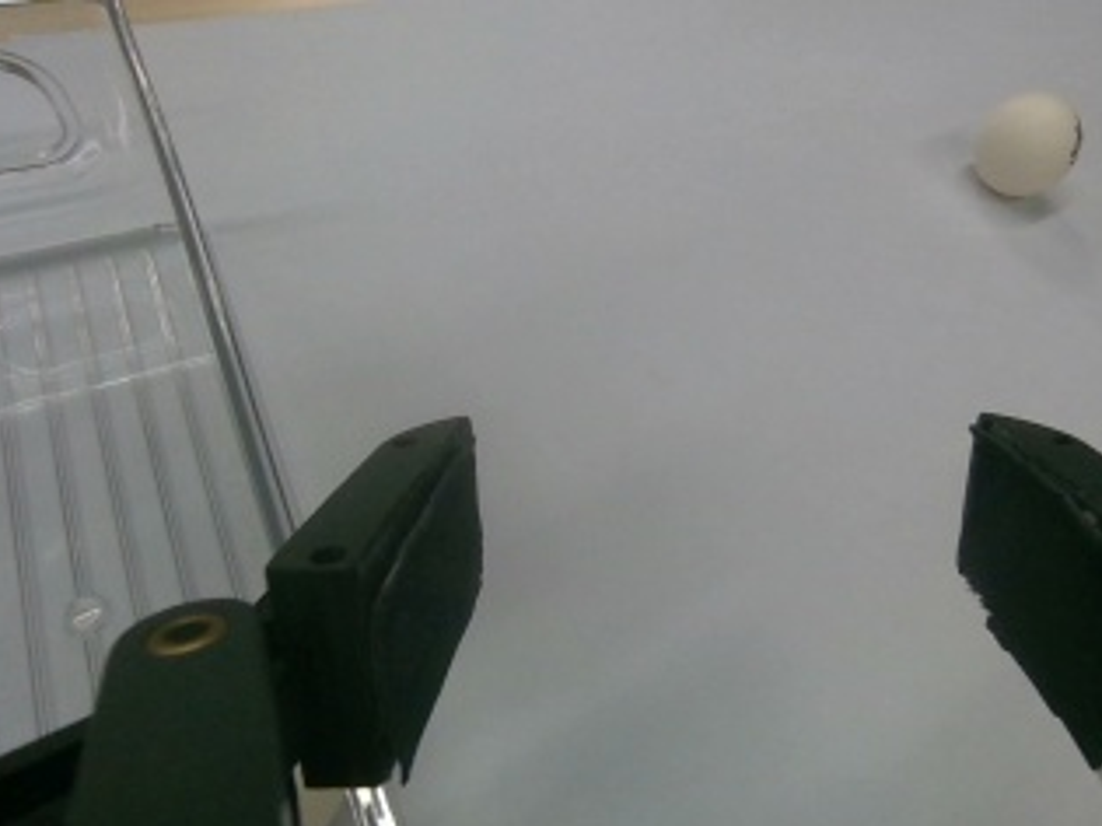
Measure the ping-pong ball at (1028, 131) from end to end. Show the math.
Real size ≈ 3.7 cm
Opposite edges: (1028, 96), (1028, 194)
Size in the image = 194 - 96 = 98 px
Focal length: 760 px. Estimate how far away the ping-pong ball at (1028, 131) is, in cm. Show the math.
Depth = focal length × real size / size in the image = 760 × 3.7 / 98 = 28.7 cm
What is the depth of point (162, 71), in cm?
27.7
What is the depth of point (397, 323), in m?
0.232
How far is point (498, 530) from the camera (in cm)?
19.9
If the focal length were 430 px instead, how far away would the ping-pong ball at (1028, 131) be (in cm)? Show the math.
Depth = focal length × real size / size in the image = 430 × 3.7 / 98 = 16.2 cm
